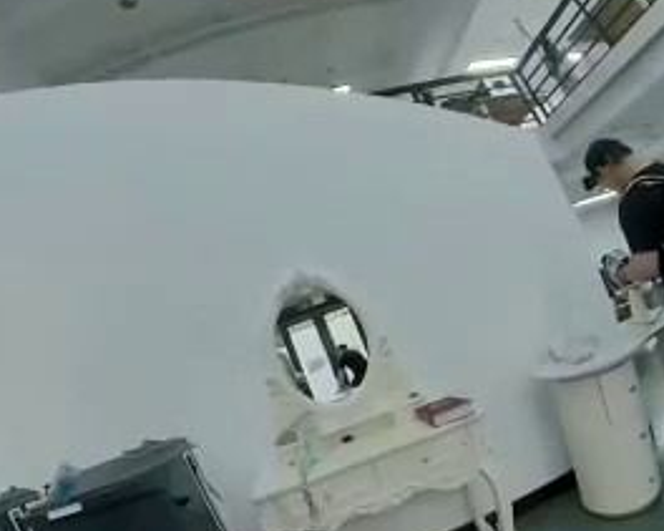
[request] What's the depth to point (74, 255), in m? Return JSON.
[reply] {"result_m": 1.82}
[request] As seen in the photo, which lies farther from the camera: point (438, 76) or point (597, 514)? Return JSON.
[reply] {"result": "point (438, 76)"}
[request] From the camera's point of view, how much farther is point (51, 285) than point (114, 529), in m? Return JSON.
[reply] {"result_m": 0.91}
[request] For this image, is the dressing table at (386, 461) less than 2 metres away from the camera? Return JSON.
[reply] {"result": true}
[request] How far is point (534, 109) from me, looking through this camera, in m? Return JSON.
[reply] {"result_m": 4.53}
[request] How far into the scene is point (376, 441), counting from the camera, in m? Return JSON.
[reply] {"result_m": 1.50}
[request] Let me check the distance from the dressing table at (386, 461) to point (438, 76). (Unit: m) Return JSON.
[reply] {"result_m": 5.95}
